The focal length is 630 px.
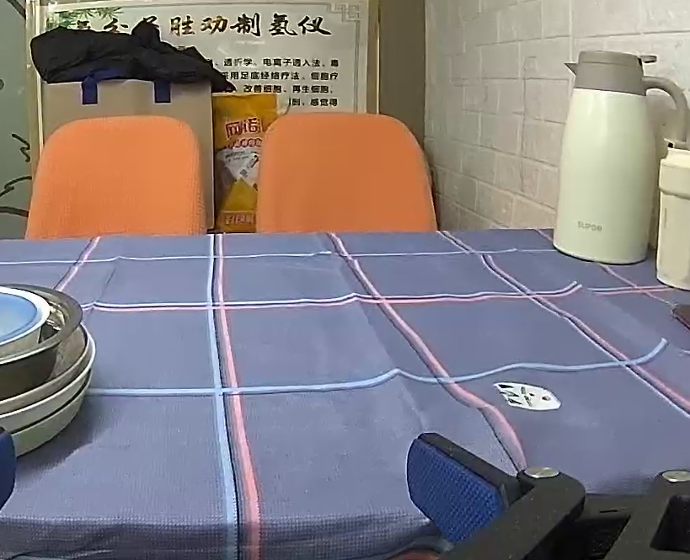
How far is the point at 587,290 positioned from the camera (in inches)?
24.40

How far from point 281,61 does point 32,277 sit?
118.5 cm

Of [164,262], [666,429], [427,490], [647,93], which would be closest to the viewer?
[427,490]

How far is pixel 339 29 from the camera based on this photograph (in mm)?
1602

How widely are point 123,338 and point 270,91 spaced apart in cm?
129.7

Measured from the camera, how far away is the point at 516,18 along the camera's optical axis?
44.05 inches

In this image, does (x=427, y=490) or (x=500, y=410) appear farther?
(x=500, y=410)

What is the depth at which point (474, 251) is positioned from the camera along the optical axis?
763 mm

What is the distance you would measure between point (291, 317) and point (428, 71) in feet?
4.306

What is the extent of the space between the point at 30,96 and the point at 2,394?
1.531 m

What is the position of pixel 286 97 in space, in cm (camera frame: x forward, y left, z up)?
(163.9, 14.6, 49.2)

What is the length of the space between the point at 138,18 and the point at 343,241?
1098mm

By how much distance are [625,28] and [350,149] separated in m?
0.632

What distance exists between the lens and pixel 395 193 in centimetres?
128.1

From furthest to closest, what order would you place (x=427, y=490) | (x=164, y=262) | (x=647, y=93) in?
1. (x=647, y=93)
2. (x=164, y=262)
3. (x=427, y=490)

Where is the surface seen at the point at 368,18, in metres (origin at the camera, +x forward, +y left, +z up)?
(1.604, -0.085, 0.704)

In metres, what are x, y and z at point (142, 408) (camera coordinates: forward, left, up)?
(0.344, 0.115, -0.075)

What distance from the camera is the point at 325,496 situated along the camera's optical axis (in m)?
0.278

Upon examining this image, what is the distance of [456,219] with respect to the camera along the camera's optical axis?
1.537 m

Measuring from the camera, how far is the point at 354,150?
50.09 inches

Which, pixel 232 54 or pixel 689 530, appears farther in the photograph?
pixel 232 54

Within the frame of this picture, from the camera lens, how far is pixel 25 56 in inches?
58.28

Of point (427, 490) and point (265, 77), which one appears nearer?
point (427, 490)
